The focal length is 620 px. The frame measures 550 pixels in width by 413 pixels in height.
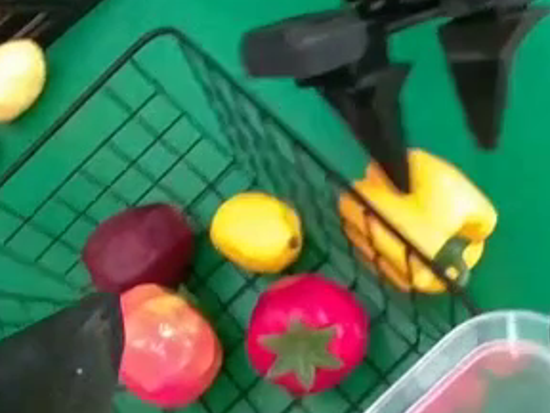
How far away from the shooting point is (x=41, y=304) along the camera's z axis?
0.506 metres

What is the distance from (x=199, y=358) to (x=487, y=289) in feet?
0.578

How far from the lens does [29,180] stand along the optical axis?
568mm

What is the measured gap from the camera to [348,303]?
1.157 feet

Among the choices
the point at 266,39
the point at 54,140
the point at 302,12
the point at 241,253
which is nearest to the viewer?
the point at 266,39

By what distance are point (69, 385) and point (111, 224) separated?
13.65 inches

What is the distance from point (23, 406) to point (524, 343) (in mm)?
185

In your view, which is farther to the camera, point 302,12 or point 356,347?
point 302,12

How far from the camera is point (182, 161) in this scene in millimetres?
506

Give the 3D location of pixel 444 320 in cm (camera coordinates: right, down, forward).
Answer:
(10.2, 6.8, 37.2)

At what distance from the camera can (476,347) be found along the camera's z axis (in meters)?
0.217

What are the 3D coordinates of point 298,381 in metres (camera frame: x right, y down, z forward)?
(0.013, 0.097, 0.345)

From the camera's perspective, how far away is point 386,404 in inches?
8.59

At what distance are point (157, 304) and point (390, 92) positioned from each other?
0.179 meters

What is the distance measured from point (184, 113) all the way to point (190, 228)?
13.1cm

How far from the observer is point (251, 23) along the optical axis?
0.537 metres

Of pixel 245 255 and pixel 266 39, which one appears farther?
pixel 245 255

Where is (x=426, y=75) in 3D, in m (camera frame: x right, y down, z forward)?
(0.110, -0.095, 0.447)

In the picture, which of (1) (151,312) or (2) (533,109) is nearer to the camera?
(1) (151,312)

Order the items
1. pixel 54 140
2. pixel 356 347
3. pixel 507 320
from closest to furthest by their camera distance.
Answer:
pixel 507 320 < pixel 356 347 < pixel 54 140

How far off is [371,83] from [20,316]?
1.224 feet

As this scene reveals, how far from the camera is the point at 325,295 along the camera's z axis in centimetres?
35.1

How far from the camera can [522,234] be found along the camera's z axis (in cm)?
37.6
